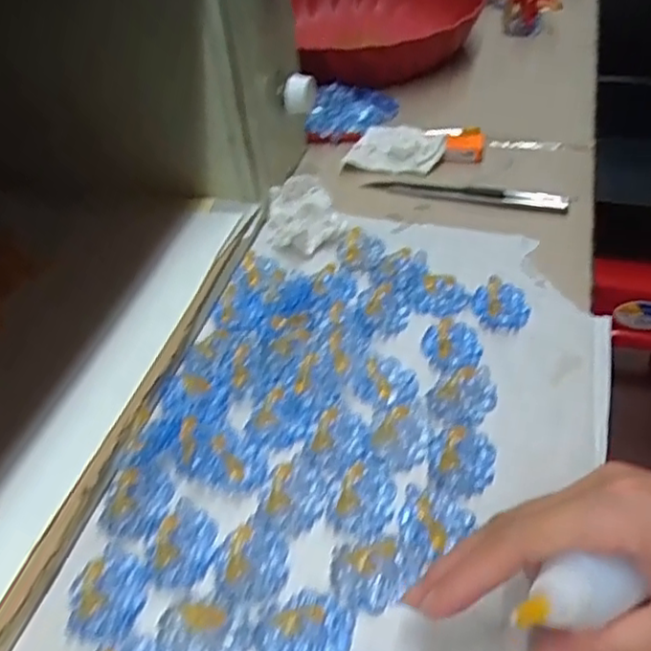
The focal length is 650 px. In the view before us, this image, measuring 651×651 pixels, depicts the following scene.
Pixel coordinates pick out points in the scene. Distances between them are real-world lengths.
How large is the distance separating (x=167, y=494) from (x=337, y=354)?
11.0 cm

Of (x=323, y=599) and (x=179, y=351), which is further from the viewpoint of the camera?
(x=179, y=351)

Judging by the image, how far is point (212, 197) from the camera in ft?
1.447

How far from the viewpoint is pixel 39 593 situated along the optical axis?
26.9 centimetres

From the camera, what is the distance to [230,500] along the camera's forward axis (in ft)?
0.984

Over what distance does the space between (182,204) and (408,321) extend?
0.187 metres

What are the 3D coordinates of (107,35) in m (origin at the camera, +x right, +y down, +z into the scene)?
(-0.132, -0.176, 0.394)

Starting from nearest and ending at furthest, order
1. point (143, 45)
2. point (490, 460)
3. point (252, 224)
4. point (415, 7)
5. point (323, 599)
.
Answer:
point (323, 599), point (490, 460), point (143, 45), point (252, 224), point (415, 7)

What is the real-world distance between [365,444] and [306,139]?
0.965ft

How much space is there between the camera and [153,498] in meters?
0.302

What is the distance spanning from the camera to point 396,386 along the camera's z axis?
33.9 cm

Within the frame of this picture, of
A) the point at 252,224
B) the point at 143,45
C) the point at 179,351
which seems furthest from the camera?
the point at 252,224

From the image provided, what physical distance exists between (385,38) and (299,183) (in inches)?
15.71

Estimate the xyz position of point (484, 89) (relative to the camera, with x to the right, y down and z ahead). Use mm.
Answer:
(172, -255, 702)

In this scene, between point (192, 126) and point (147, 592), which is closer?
point (147, 592)

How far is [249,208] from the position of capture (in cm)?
43.7

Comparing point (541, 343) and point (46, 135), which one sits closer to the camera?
point (541, 343)

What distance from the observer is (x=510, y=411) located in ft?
1.082

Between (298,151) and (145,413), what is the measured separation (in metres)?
0.277

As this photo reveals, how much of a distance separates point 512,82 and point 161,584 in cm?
61.2

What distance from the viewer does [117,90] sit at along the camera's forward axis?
1.361 ft

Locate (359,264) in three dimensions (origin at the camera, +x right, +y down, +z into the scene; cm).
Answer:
(2.1, -3.8, 41.0)

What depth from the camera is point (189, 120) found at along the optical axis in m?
0.411
